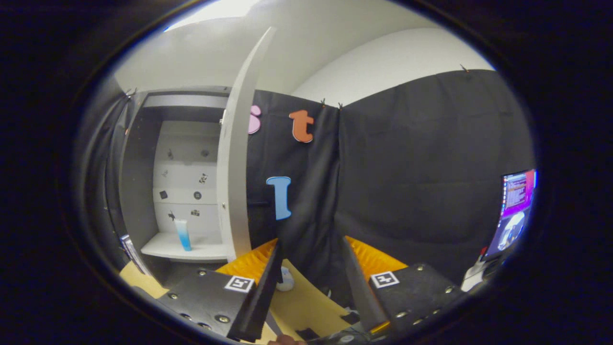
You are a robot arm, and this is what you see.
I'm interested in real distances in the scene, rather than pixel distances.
Q: What is the Euclidean distance between the spot at pixel (190, 178) and the spot at pixel (329, 128)?
A: 105.7 centimeters
Q: Please report the distance between the lens and the spot at pixel (188, 126).
A: 53.4 centimeters
Q: Quick one: depth of the spot at pixel (280, 193)?
A: 99.9 centimeters
Q: From the camera, how far is the spot at pixel (355, 149)?
A: 105.2 centimeters
